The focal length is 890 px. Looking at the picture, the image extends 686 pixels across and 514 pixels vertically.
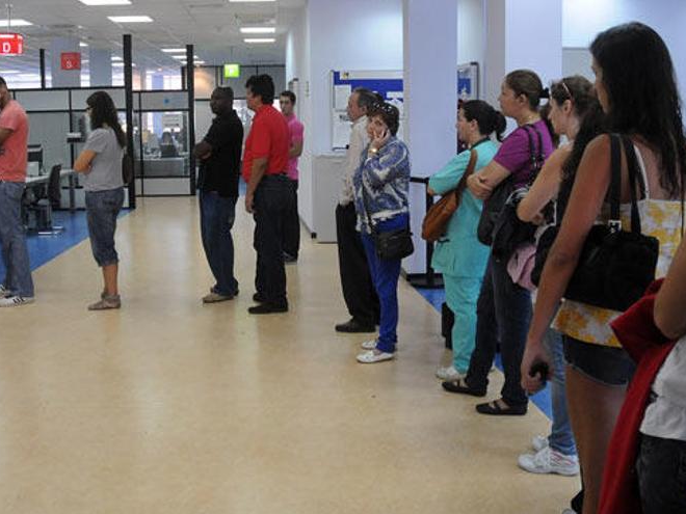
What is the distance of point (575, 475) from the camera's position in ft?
11.1

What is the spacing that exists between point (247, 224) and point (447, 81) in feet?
18.6

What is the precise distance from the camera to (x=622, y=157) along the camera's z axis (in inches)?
80.2

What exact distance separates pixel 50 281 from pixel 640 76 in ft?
22.1

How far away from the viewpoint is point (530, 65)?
184 inches

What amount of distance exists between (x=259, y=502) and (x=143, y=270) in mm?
5474

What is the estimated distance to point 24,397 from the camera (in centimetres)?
451

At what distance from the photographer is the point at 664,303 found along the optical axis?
1319 mm

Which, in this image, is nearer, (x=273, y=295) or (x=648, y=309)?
(x=648, y=309)

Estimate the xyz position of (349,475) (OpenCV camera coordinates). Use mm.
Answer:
(26, 849, 3449)

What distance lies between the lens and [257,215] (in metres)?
6.32

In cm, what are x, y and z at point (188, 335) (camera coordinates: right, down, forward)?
(-101, 52, 580)

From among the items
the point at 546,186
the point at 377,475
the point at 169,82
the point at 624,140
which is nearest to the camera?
the point at 624,140

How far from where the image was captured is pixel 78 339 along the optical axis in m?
5.75

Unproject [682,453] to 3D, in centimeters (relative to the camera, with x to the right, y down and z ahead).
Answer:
(50, 29, 130)

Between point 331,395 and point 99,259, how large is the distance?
2842 millimetres

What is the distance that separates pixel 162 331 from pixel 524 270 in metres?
3.20

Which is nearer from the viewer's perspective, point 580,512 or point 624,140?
point 624,140

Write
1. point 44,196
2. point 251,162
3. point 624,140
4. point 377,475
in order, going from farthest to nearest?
point 44,196, point 251,162, point 377,475, point 624,140

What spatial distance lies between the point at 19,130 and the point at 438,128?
3.22m

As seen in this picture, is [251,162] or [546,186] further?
[251,162]

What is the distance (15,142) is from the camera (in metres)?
6.71

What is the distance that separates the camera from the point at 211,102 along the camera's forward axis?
6.73m
